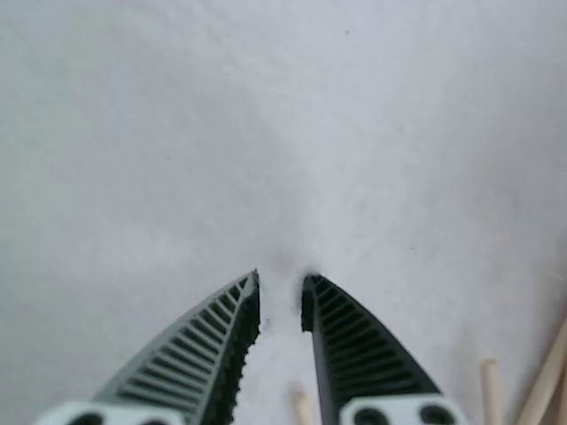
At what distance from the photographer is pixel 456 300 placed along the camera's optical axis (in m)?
0.140

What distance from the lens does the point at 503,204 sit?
0.445 feet

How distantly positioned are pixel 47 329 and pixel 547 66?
0.632 feet

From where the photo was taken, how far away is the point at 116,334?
0.470 feet

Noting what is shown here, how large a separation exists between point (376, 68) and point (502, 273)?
8.2 cm

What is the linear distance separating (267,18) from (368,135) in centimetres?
5.0

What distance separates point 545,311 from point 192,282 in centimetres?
12.4

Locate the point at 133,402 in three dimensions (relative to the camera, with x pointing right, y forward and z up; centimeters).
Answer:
(-3.0, 7.9, -3.7)

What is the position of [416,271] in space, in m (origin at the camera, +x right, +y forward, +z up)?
(0.046, 0.139, -0.020)

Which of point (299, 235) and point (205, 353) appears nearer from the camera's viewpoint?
point (205, 353)

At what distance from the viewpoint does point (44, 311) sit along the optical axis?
14.2cm

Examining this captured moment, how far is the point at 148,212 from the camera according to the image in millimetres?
137

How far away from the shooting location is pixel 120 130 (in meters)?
0.134

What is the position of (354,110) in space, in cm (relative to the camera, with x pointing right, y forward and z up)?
(2.4, 13.2, 3.4)

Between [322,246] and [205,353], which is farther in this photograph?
[322,246]

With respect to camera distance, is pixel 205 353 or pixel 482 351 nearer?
pixel 205 353

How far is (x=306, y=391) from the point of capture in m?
0.145

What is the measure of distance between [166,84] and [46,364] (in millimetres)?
109

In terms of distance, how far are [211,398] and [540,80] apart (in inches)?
5.38

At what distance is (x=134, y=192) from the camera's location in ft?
0.447

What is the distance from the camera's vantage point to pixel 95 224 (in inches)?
5.42
